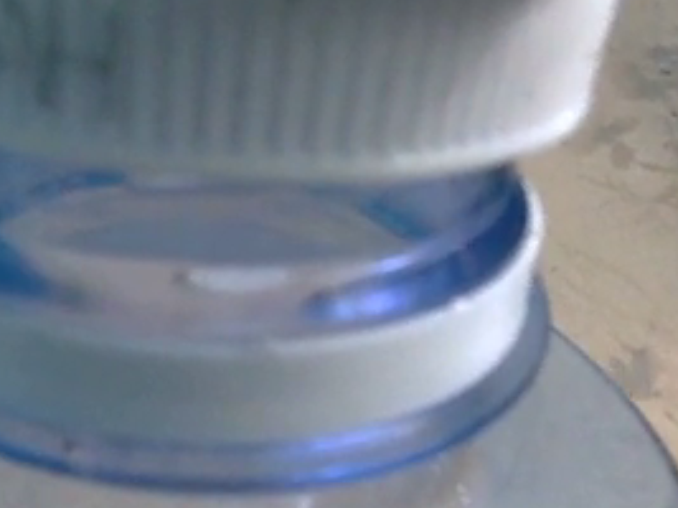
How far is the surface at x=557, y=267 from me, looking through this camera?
I'd estimate 33.6 centimeters.
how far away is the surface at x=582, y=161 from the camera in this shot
The surface at x=582, y=161 sits about 39.0 centimeters away.
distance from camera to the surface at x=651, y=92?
Roughly 44.2 centimeters.
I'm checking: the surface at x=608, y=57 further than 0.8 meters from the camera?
no
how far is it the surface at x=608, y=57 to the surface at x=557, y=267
16.0 centimeters
